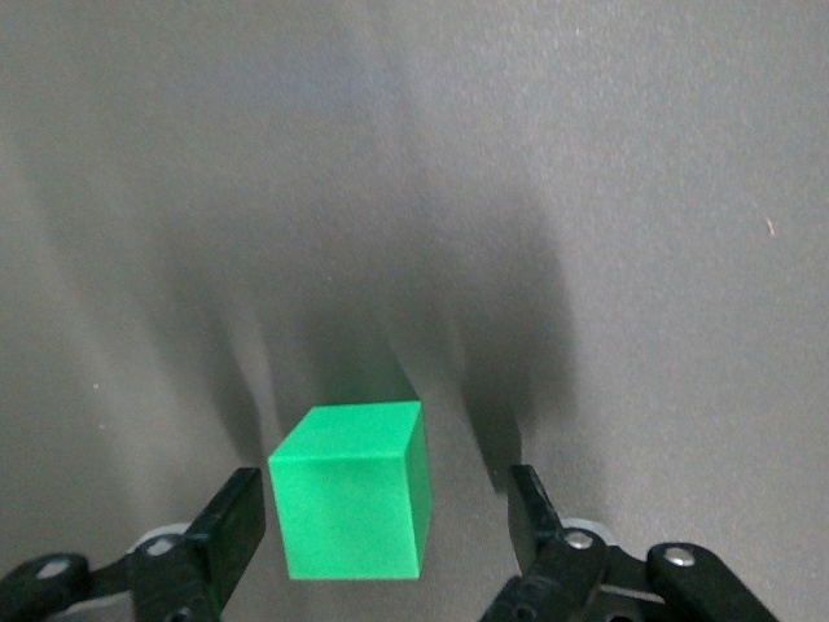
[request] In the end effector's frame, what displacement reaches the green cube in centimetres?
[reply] 0.6 cm left, 2.3 cm up and 4.0 cm back, relative to the hand.
